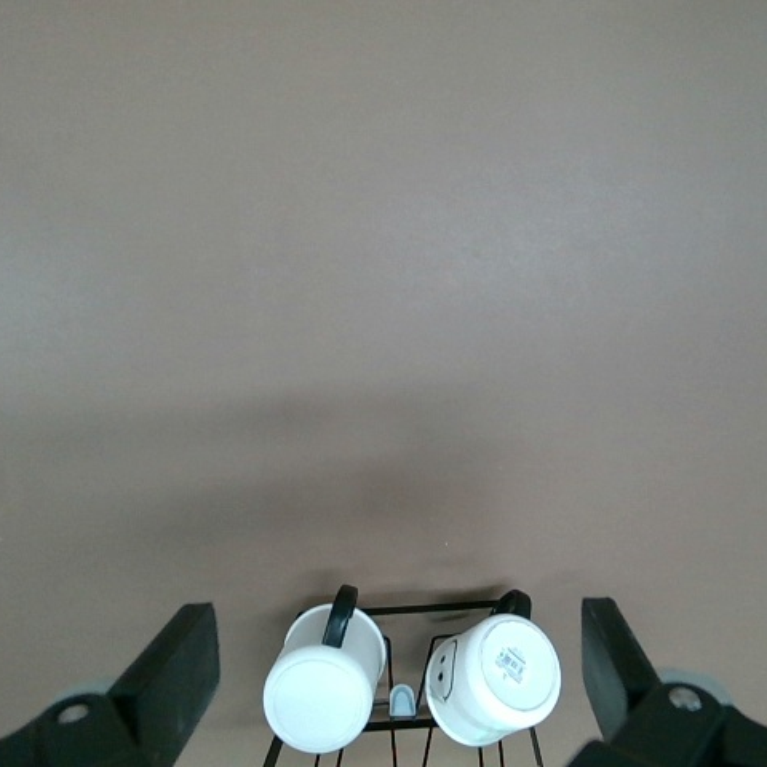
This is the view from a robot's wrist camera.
(1) Please say if the cup at x=326, y=671 is on the left or right of the tool.
Solution: Left.
(2) What is the remaining forward travel for the fingers to reach the cup at x=326, y=671 (m)?
Solution: 0.292 m.
(3) In the gripper's frame of reference, is the cup at x=326, y=671 up or down from the jaws' axis, and how much (m)?
Solution: 0.196 m down.
